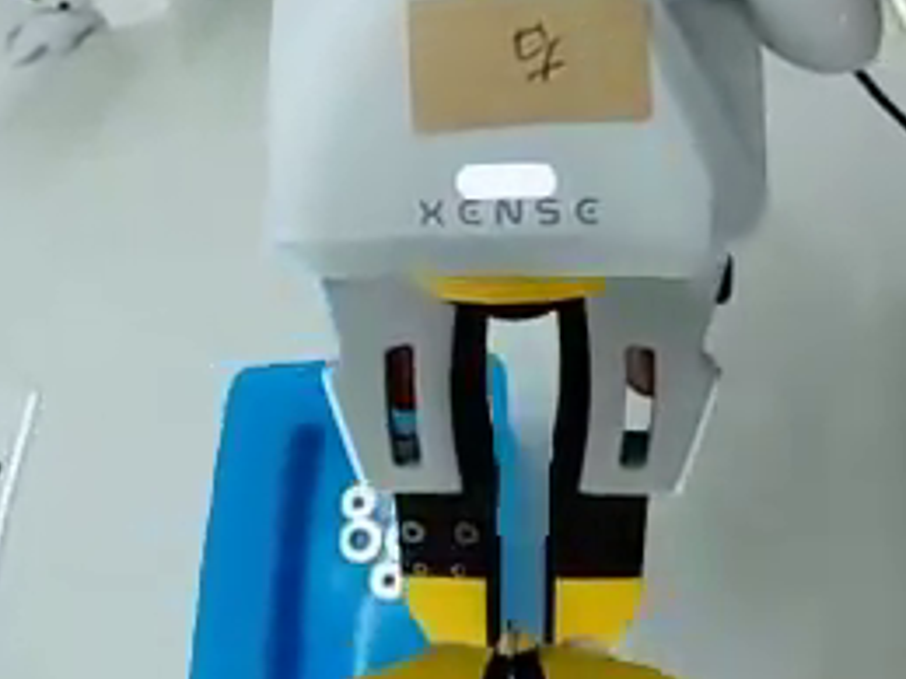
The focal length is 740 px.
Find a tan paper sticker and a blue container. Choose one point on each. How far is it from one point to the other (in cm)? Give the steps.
Tan paper sticker: pixel (498, 57), depth ≈ 7.3 cm
Blue container: pixel (295, 624), depth ≈ 29.4 cm
Offset across the image ≈ 18.6 cm
Depth offset = 29.4 − 7.3 = 22.1 cm
Straight-line distance = √(offset across the image² + depth offset²) = √(18.6² + 22.1²) = 28.9 cm
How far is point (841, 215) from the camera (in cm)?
35.9
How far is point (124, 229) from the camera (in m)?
0.451
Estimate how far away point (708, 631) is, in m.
0.268
